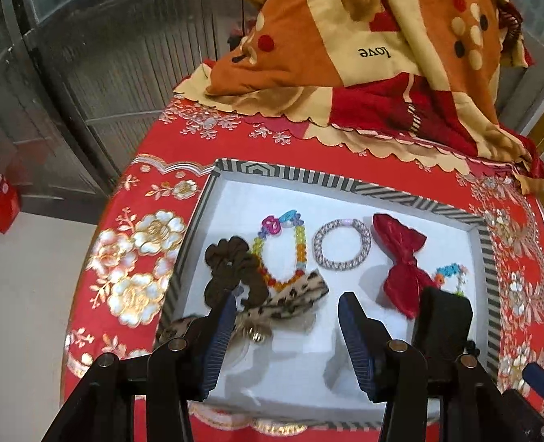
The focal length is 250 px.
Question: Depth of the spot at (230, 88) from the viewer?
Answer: 0.359 meters

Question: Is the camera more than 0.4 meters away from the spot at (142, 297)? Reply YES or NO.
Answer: NO

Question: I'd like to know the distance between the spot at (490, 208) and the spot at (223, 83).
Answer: 0.470 meters

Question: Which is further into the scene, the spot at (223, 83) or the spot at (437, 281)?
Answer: the spot at (223, 83)

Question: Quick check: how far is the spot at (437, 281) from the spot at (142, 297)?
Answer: 0.309 meters

